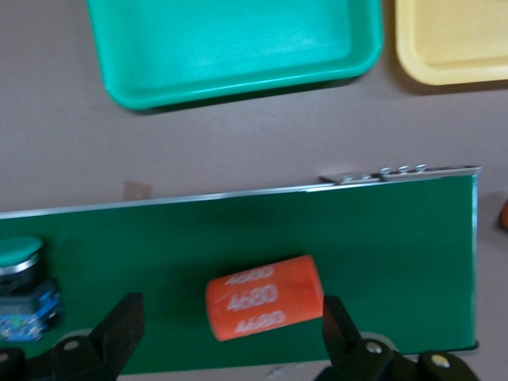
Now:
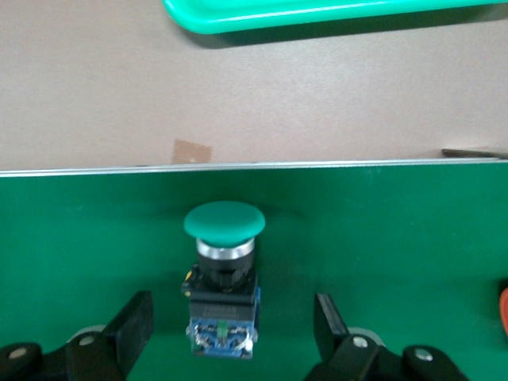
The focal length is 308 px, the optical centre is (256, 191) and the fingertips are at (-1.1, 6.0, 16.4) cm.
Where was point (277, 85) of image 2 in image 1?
[195, 138]
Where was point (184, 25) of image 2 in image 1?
[122, 103]
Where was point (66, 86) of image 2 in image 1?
[40, 148]
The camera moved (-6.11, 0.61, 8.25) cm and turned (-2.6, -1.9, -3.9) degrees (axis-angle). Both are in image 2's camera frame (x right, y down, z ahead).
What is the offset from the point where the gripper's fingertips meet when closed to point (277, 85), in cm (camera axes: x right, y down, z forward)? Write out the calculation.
In image 1: (195, 138)
Lens distortion: small
Without the rotation = (195, 138) rotated by (2.6, 1.9, 3.9) degrees = (209, 120)
Shift in x = 209 - 277 = -68 px
Pixels from centre = 209 - 256 = -47 px
Depth = (focal length * move right - pixels from centre * move ahead) / shift = (308 * (-6.11) - (-47) * 8.25) / (-68) = (-1881.88 - (-387.75)) / (-68) = -1494.13 / (-68) = 22.0 cm
Right of the camera = (x - centre x) * depth / focal length = (277 - 256) * 22.0 / 308 = 1.5 cm
Down from the camera = (y - centre y) * depth / focal length = (85 - 191) * 22.0 / 308 = -7.6 cm
From the fingertips = (right, down, depth) - fingertips = (1.5, -7.6, 22.0) - (-1.1, 6.0, 16.4) = (2.6, -13.6, 5.6) cm
Between the fingers? no
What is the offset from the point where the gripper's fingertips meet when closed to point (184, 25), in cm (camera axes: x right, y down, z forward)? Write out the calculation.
In image 1: (122, 103)
Lens distortion: small
Without the rotation = (122, 103) rotated by (2.6, 1.9, 3.9) degrees = (139, 80)
Shift in y = 80 - 25 = 55 px
Pixels from centre = 80 - 191 = -111 px
Depth = (focal length * move down - pixels from centre * move ahead) / shift = (308 * 0.61 - (-111) * 8.25) / 55 = (187.88 - (-915.75)) / 55 = 1103.63 / 55 = 20.1 cm
Right of the camera = (x - centre x) * depth / focal length = (184 - 256) * 20.1 / 308 = -4.7 cm
Down from the camera = (y - centre y) * depth / focal length = (25 - 191) * 20.1 / 308 = -10.8 cm
From the fingertips = (right, down, depth) - fingertips = (-4.7, -10.8, 20.1) - (-1.1, 6.0, 16.4) = (-3.6, -16.8, 3.7) cm
Between the fingers? no
